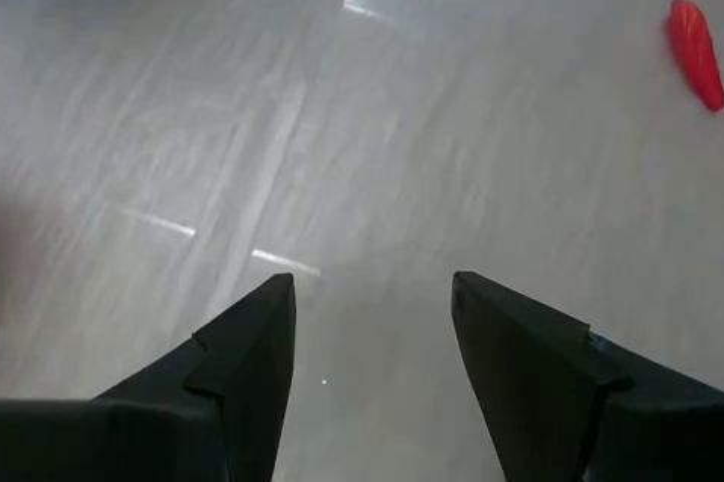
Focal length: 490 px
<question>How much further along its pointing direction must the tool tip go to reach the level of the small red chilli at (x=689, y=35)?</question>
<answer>About 0.156 m</answer>
